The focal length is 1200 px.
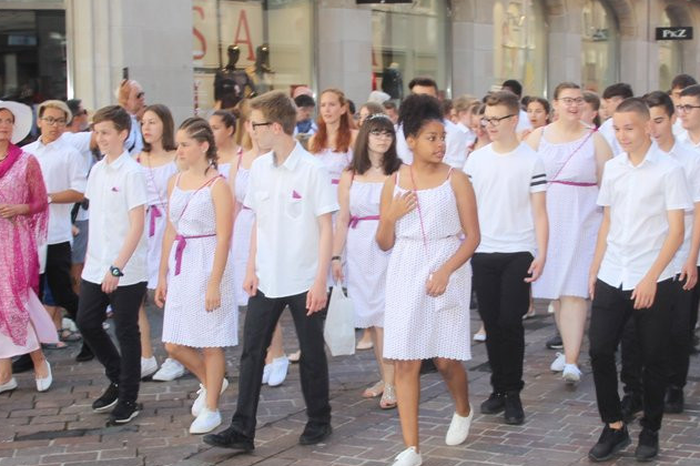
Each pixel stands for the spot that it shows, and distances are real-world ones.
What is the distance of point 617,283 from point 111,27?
9.59m

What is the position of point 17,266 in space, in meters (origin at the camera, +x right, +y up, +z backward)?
(-2.19, -0.22, -8.12)

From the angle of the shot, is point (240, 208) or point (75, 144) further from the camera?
point (75, 144)

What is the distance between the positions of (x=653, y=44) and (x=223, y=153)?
74.7ft

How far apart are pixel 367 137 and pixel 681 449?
101 inches

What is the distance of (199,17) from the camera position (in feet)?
52.4

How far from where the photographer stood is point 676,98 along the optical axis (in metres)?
8.62

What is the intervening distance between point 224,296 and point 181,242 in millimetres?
399

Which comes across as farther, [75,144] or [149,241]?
[75,144]

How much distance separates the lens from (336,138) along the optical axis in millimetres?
8697

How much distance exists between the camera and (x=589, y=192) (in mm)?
8175

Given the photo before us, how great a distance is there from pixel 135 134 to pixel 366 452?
477 cm

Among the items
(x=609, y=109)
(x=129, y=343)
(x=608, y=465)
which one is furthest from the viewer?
(x=609, y=109)

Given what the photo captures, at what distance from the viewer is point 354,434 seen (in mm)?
6930

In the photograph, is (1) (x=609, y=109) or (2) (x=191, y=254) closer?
(2) (x=191, y=254)

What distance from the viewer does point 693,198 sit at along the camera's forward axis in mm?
6484

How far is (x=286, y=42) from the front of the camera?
1774 centimetres

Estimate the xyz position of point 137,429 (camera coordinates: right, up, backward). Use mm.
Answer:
(-1243, -1153, -7175)

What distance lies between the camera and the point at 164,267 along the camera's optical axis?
7.23 meters

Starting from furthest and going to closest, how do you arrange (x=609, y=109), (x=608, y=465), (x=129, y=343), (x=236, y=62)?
(x=236, y=62)
(x=609, y=109)
(x=129, y=343)
(x=608, y=465)

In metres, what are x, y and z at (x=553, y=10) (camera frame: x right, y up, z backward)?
(4.24, 4.66, -24.89)

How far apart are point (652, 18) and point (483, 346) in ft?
71.2

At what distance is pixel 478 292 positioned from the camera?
285 inches
